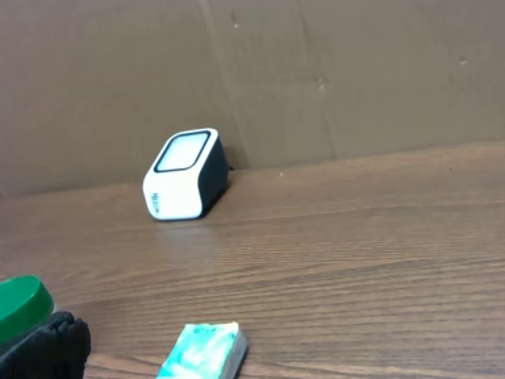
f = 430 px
### Compute the distance from the fingertips to the green lid at pixel x=13, y=305.
Approximately 13.2 in.

